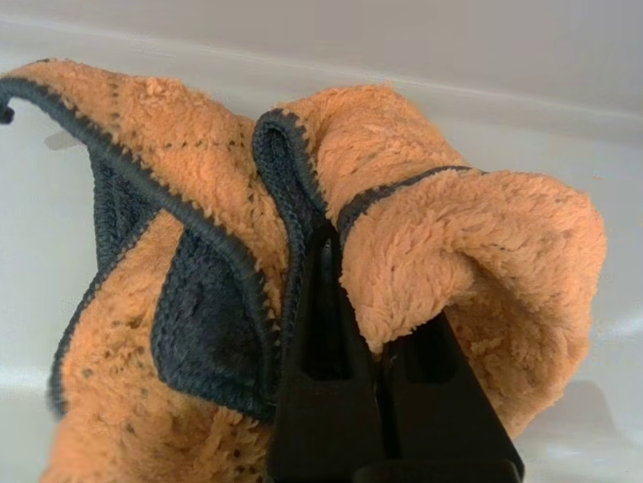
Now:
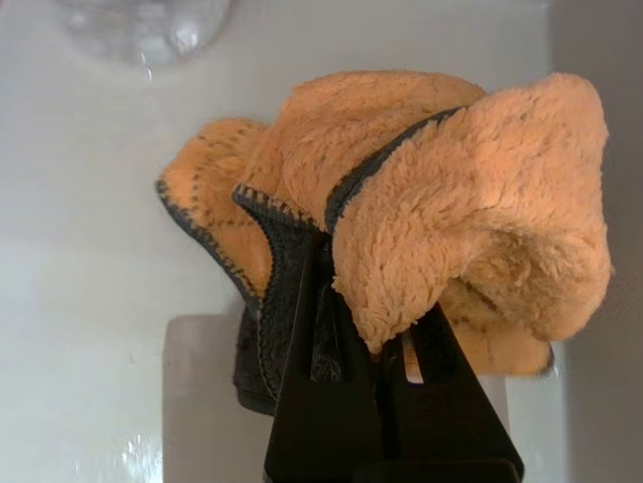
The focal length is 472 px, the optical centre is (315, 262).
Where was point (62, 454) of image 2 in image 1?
out of view
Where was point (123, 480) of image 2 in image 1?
out of view
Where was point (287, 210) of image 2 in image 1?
moved
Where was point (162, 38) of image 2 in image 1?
out of view
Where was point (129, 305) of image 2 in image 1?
out of view
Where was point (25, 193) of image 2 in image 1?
out of view
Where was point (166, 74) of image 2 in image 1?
out of view
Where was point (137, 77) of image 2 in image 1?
out of view
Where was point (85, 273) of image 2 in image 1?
out of view
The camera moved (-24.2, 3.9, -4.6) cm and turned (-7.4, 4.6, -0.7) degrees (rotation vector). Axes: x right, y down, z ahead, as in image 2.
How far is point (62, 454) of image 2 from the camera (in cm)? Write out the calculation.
In image 1: out of view, so can't triangulate
Depth ≈ 15.0 cm
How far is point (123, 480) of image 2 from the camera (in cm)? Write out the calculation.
In image 1: out of view, so can't triangulate
Depth ≈ 15.1 cm
